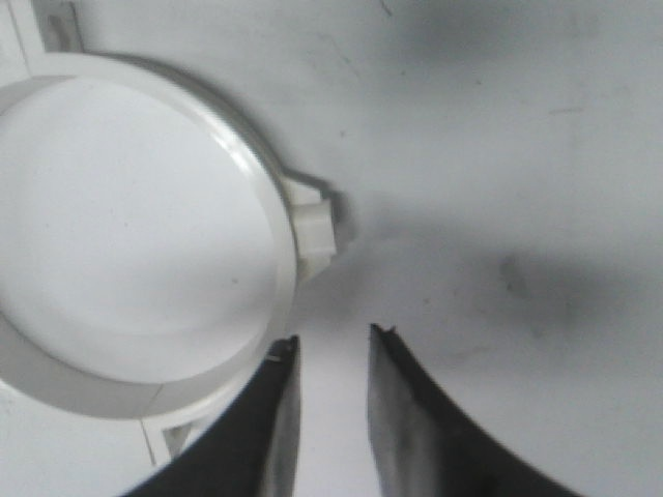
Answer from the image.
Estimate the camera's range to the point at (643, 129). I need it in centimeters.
15.6 centimeters.

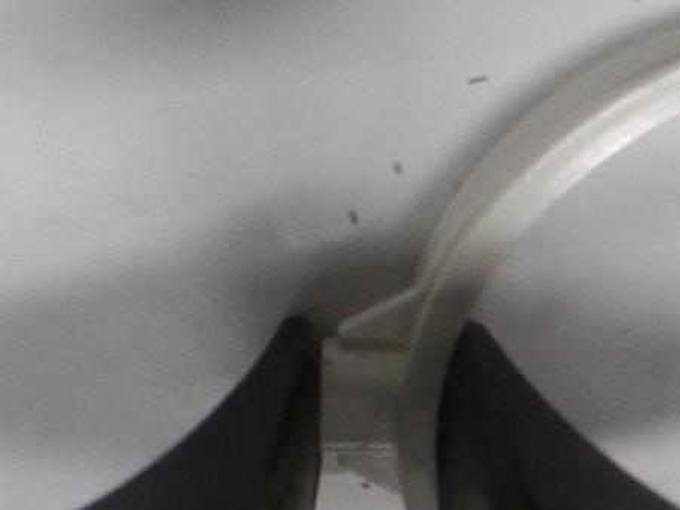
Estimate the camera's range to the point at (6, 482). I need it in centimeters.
13.3 centimeters.

